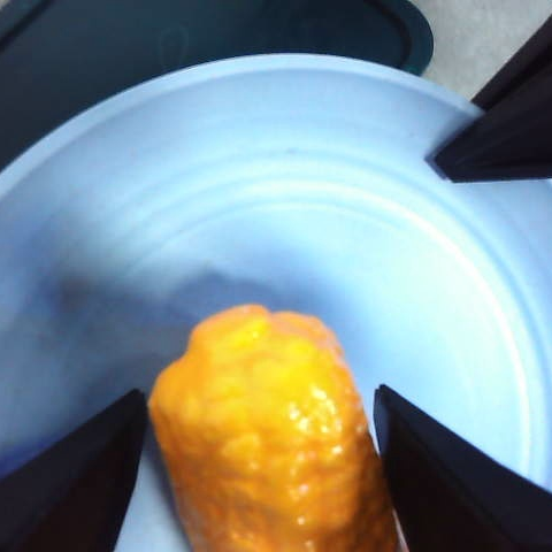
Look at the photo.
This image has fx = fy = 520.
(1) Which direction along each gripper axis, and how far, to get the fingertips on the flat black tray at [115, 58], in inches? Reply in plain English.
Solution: The TCP reaches the flat black tray at [115, 58] after a tool-frame translation of 2.7 inches left, 3.2 inches up and 6.1 inches forward.
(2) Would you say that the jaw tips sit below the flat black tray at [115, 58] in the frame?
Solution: Yes.
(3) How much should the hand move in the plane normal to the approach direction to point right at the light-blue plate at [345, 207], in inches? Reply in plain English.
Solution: To line the gripper up with the light-blue plate at [345, 207] in its own frame, it should move 0.9 inches right and 1.5 inches up.
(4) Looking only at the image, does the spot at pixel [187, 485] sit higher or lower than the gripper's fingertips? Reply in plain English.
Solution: In the image, the spot at pixel [187, 485] appears lower than the gripper's fingertips.
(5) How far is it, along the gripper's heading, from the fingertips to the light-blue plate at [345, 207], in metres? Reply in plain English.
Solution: The forward distance from the fingertips along the gripper's pointing direction to the light-blue plate at [345, 207] is 0.042 metres.
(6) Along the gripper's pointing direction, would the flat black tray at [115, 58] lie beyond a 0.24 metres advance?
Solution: No
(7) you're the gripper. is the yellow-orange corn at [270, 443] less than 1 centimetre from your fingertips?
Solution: No
